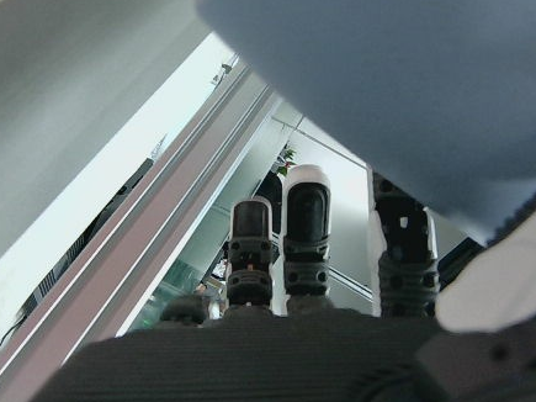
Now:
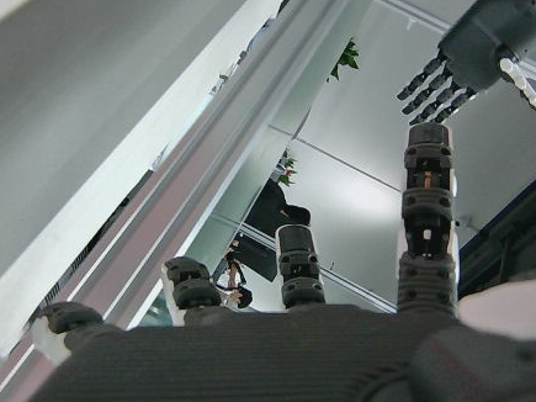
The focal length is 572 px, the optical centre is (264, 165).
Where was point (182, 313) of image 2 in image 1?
hidden
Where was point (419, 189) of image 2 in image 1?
moved
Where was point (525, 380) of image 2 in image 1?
on the gripper
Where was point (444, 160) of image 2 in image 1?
moved
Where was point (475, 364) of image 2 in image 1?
on the gripper
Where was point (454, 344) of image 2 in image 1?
on the gripper
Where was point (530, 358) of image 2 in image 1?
on the gripper
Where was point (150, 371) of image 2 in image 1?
on the gripper
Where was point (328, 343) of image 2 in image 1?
on the gripper
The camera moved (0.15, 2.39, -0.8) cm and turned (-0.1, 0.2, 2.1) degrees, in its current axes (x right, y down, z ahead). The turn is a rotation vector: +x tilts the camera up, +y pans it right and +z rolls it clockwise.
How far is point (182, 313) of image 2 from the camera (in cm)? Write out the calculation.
In image 1: hidden, so can't triangulate
Estimated depth ≈ 21.2 cm
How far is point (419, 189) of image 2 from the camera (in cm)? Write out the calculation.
In image 1: it moved, so can't triangulate
Estimated depth ≈ 18.6 cm
